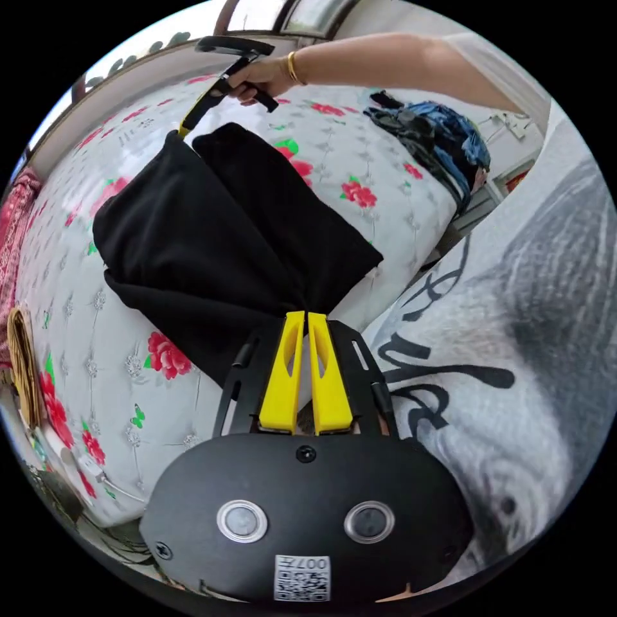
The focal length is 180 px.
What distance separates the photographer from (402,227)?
0.266 meters

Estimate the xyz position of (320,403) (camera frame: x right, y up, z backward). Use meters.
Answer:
(0.003, -0.036, -0.068)

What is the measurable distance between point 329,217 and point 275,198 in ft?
0.221

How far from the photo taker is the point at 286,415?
63 mm

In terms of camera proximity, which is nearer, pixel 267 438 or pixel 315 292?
pixel 267 438

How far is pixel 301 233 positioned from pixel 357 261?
7.3cm

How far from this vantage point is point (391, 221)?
0.853 ft

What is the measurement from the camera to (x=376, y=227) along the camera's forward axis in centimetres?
24.8

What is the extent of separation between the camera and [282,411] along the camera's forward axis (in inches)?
2.51

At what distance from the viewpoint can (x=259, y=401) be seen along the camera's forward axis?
0.217ft

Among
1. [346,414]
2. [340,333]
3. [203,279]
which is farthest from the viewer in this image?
[203,279]

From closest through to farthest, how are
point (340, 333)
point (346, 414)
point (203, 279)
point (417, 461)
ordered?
1. point (417, 461)
2. point (346, 414)
3. point (340, 333)
4. point (203, 279)

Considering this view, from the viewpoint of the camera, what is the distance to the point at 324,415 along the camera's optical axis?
0.064 m

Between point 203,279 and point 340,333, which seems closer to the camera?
point 340,333

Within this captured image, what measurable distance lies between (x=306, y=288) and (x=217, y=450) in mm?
165

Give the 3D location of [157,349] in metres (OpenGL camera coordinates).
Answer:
(-0.179, -0.041, -0.162)

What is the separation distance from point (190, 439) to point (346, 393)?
0.669 ft

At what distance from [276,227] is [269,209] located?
2.4cm

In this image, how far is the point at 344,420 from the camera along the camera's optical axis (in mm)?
62

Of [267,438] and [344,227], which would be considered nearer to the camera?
[267,438]

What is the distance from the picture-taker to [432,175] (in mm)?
352

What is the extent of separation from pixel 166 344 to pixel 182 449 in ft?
0.420

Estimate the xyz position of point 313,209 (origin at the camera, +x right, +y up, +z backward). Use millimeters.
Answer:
(2, 123, -194)
